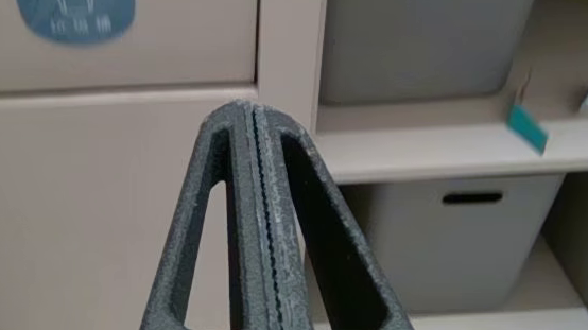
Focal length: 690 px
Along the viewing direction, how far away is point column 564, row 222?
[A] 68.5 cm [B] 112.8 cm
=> [B]
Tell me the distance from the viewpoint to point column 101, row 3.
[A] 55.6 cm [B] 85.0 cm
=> [A]
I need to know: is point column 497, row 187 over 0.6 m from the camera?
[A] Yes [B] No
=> [A]
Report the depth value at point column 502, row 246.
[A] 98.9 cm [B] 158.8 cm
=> [A]
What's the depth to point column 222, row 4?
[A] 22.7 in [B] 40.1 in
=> [A]
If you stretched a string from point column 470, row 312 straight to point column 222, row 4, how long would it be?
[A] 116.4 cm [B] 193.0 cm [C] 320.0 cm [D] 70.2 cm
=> [D]
